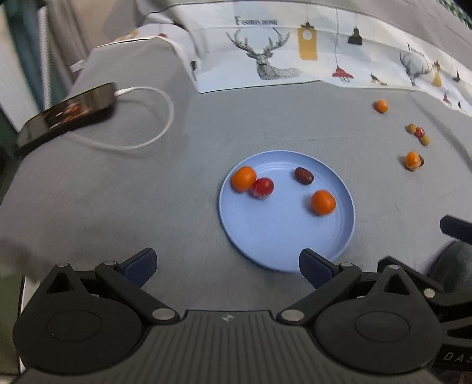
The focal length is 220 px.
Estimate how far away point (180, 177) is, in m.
0.29
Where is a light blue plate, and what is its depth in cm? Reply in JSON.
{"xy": [265, 236], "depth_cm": 29.0}
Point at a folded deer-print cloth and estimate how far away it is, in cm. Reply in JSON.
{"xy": [295, 50], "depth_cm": 53.2}
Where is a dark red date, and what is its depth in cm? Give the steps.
Location: (303, 175)
Edges: (294, 170), (312, 182)
Apparent span = sqrt((312 - 294)**2 + (182 - 170)**2) = 22 px
Physical span ~ 3.3 cm
Distance from the camera = focal length * physical span / apparent span = 220 * 3.3 / 22 = 33.0 cm
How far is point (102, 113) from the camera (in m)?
0.21
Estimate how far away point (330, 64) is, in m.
0.54
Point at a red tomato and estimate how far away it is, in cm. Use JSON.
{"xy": [262, 186], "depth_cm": 30.7}
